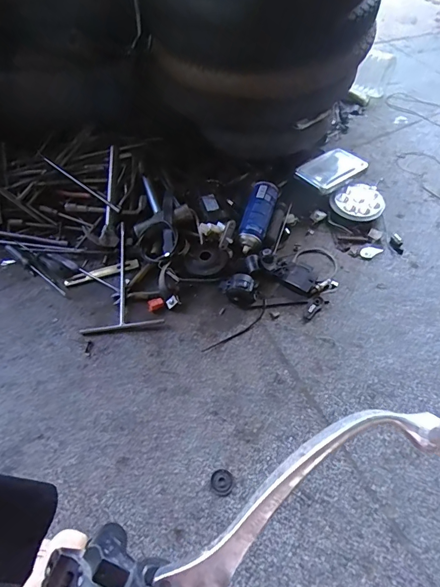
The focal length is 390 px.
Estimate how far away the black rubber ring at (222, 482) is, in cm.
67.8
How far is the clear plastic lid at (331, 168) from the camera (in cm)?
105.8
